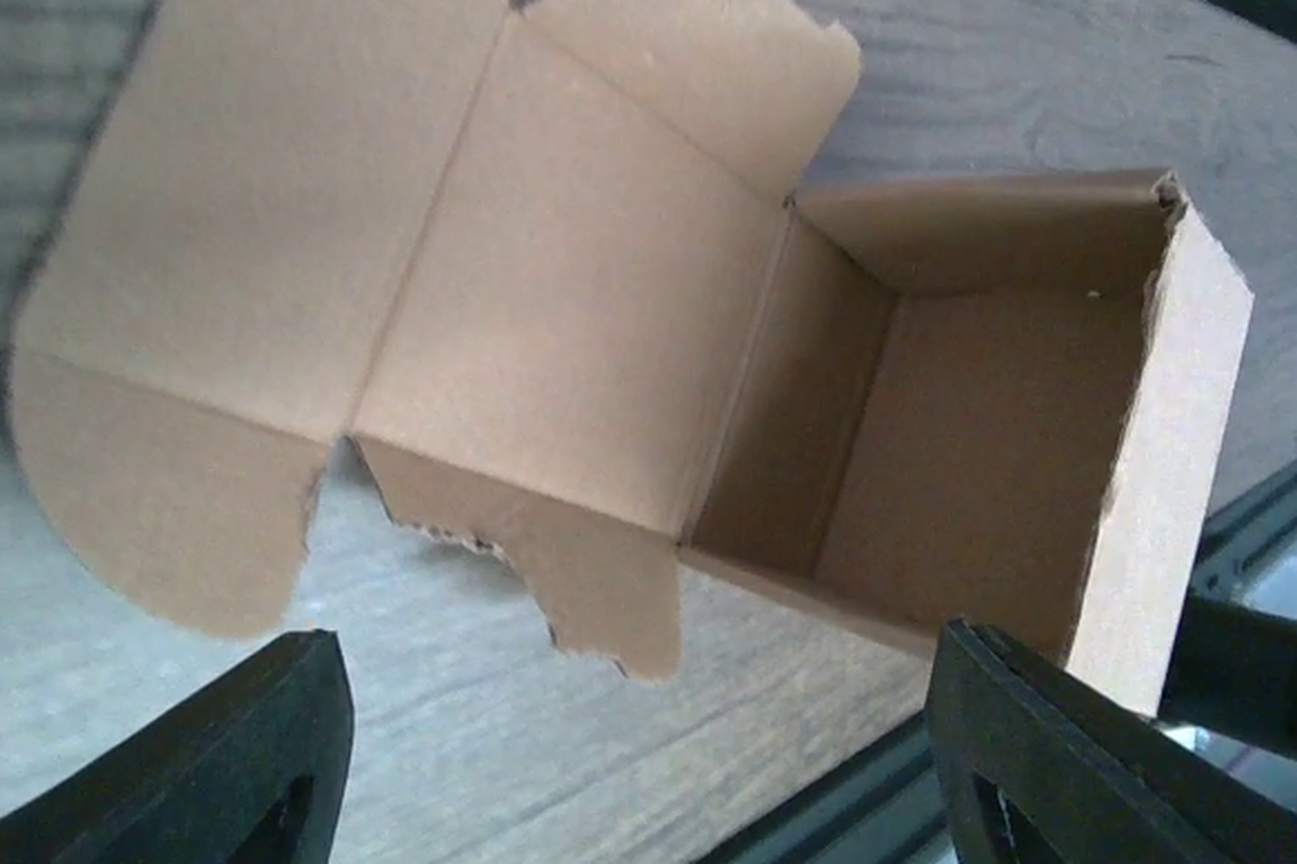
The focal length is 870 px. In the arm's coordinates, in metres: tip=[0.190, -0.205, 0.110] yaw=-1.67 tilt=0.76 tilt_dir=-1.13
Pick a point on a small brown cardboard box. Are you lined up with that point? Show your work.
Small brown cardboard box: pixel (485, 240)
Going straight down, the gripper lands at: (324, 510)
Gap right in the image ≈ 0.040 m
Gap up in the image ≈ 0.054 m
Image right, in the arm's axes = (cos(yaw), sin(yaw)) = (cos(-1.67), sin(-1.67)) = (-0.099, -0.995)
Image up, in the arm's axes = (-sin(yaw), cos(yaw)) = (0.995, -0.099)
Move = gap right × image right + gap up × image up = 0.040 × (-0.099, -0.995) + 0.054 × (0.995, -0.099) = (0.050, -0.045) m
Target = tip + move = (0.190, -0.205) + (0.050, -0.045) = (0.240, -0.250) m
Length of the move = √(0.050² + (-0.045)²) = 0.067 m
Lined up (within 0.02 m)? 0.067 ≥ 0.02, so no
